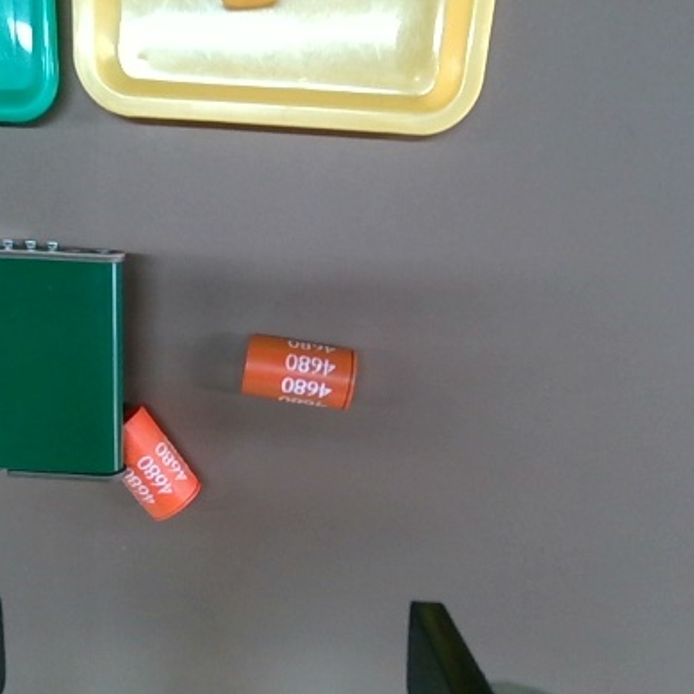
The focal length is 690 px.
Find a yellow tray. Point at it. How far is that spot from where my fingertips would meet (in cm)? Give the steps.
Where the fingertips would meet: pixel (212, 618), depth: about 16.4 cm
Yellow tray: pixel (386, 56), depth: about 46.3 cm
Forward = object depth - fingertip depth = 46.3 - 16.4 = 29.9 cm
Right of the fingertips: about 9.7 cm
Down from the fingertips: about -26.9 cm
Total distance = sqrt(forward^2 + right^2 + down^2) = sqrt(29.9^2 + 9.7^2 + (-26.9)^2) = 41.4 cm
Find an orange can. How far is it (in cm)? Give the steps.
Pixel: (286, 371)
Opposite edges: (245, 364), (354, 380)
Span in the image = sqrt((354 - 245)^2 + (380 - 364)^2) = 110 px
True span: about 8.1 cm
Depth = focal length * true span / span in the image = 690 * 8.1 / 110 = 50.8 cm
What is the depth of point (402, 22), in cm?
45.6
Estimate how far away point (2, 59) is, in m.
0.467
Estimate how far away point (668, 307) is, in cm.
51.1
